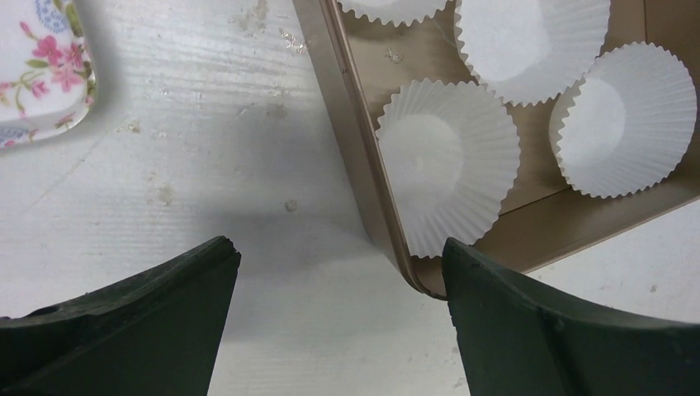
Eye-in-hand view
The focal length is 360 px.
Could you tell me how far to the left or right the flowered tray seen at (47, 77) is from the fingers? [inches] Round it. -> 5 to the left
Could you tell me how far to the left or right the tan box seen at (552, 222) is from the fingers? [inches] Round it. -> 4 to the right
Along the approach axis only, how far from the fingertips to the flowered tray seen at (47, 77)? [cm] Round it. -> 5
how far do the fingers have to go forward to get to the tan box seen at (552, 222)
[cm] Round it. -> 3
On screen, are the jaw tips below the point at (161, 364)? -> no
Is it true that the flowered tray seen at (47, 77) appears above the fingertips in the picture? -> yes
